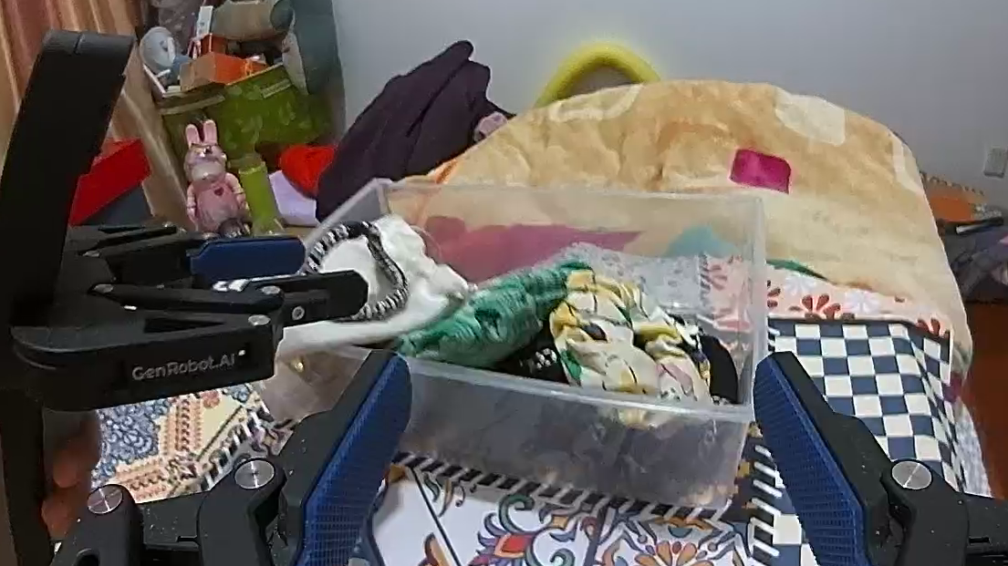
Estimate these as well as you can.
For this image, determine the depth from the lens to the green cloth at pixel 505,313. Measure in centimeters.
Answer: 21.5 cm
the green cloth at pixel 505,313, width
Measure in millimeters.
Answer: 30 mm
